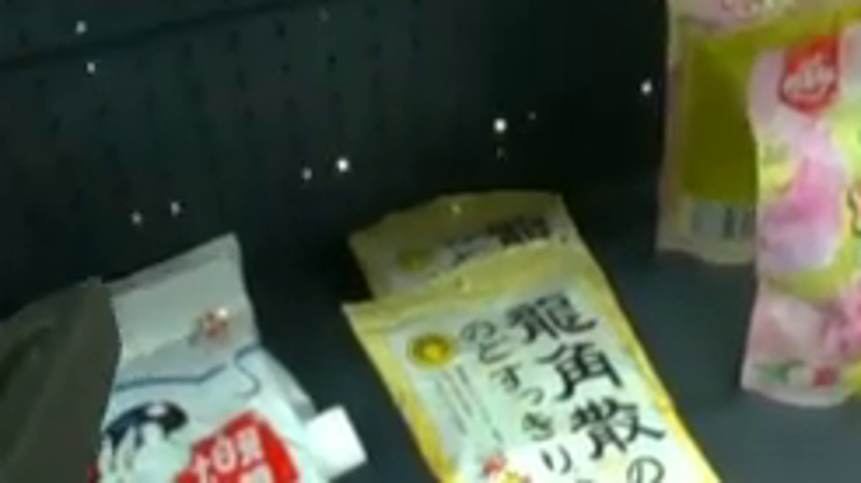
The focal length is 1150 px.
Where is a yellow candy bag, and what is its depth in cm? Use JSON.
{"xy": [568, 463], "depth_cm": 55.1}
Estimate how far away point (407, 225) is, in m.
0.68
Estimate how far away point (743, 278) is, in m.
0.67
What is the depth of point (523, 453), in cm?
55.2
